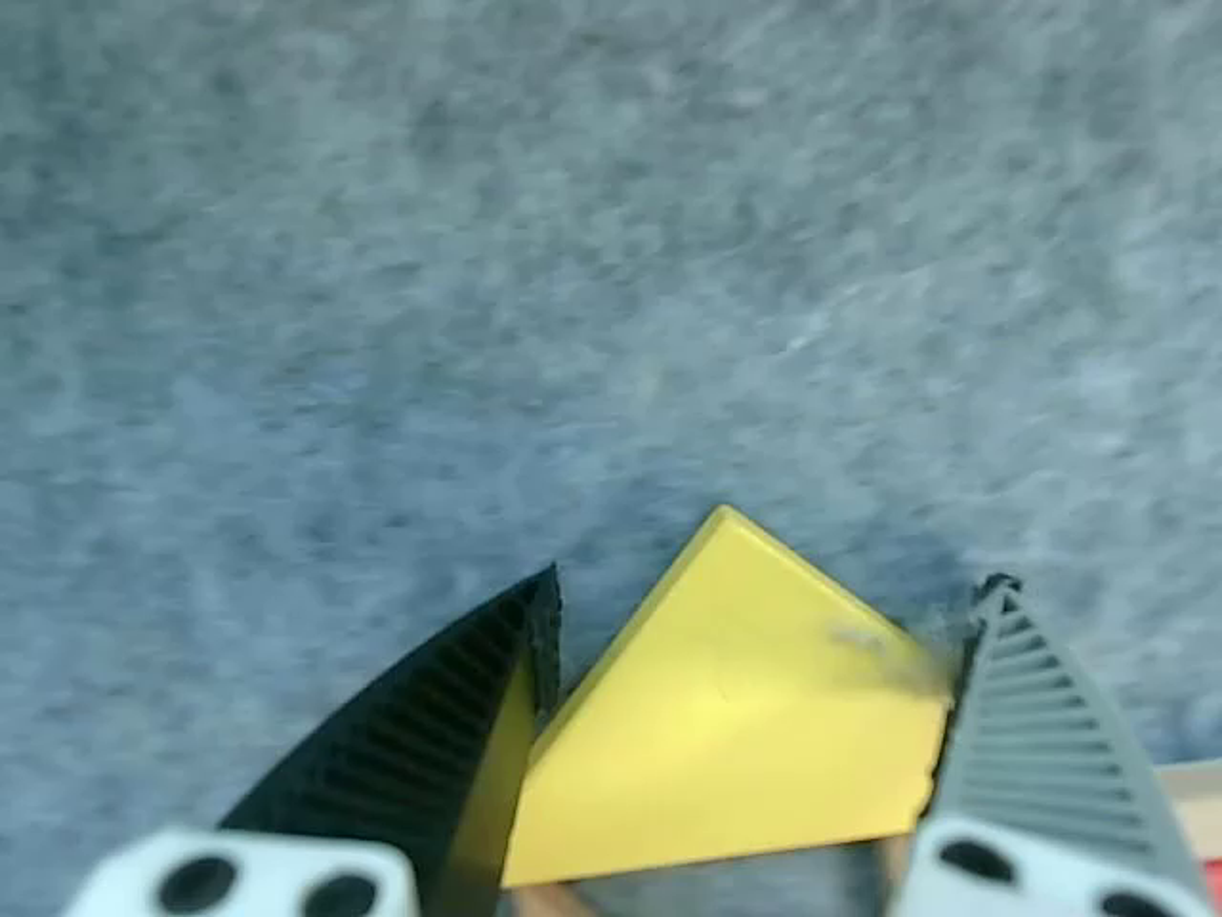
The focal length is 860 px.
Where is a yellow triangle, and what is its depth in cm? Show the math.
Pixel: (757, 715)
Edges: (589, 674), (822, 844)
Apparent size = sqrt((822 - 589)^2 + (844 - 674)^2) = 288 px
Actual size ≈ 4.1 cm
Distance = focal length * actual size / apparent size = 860 * 4.1 / 288 = 12.2 cm
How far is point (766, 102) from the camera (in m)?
0.103
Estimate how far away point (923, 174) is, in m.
0.104
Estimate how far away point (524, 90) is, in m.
0.105
